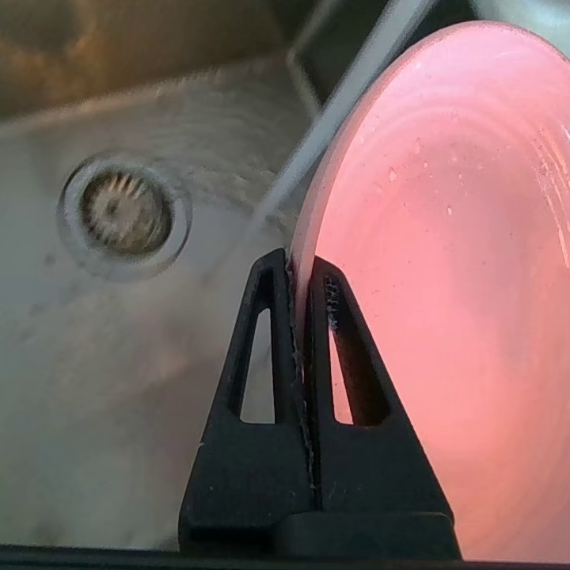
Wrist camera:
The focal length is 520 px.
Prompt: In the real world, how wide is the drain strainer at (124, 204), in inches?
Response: 4.5 in wide.

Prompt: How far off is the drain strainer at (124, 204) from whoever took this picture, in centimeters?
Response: Close to 47.6 cm.

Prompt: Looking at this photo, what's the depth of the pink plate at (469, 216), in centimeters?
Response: 19.0 cm.

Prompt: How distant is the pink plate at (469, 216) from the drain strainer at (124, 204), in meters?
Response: That's roughly 0.347 m.

